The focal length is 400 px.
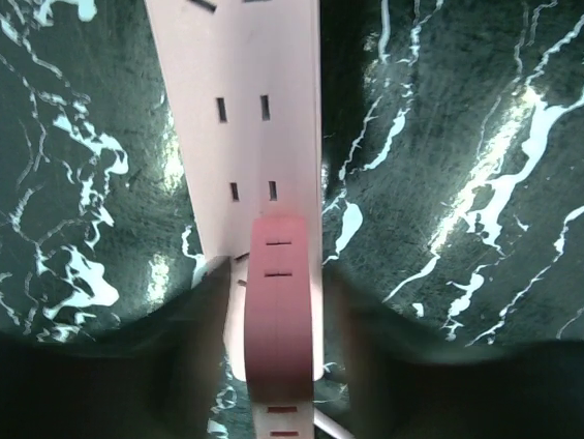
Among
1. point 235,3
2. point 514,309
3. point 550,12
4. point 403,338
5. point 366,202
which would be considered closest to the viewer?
point 403,338

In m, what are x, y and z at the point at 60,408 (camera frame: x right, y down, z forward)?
(-0.022, 0.018, 0.038)

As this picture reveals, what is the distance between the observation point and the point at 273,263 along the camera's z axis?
119 millimetres

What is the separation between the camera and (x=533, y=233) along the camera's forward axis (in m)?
0.17

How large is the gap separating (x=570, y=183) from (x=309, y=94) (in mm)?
115

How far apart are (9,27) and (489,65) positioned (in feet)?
0.52

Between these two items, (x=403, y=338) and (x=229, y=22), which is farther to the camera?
(x=229, y=22)

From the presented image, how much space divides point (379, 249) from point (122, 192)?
113 millimetres

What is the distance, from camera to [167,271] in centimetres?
19.2

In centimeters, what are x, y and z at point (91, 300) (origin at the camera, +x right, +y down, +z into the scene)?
(-10.4, 4.2, 20.6)

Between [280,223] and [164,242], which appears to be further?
[164,242]

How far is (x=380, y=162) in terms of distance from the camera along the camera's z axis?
0.509 ft

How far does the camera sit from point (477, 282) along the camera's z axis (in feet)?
0.62

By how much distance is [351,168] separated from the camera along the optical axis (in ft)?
0.52

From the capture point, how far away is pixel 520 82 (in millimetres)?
136

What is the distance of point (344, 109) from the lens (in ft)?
0.47

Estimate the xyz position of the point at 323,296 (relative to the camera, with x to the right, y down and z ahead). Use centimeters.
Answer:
(1.1, 2.8, 14.6)

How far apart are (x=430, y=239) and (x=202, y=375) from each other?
0.12m

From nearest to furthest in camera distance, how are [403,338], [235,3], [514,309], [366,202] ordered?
[403,338]
[235,3]
[366,202]
[514,309]

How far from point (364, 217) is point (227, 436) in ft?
0.68

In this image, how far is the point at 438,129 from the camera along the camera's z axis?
147 mm

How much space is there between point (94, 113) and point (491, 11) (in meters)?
0.14

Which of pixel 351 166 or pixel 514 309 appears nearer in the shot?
pixel 351 166
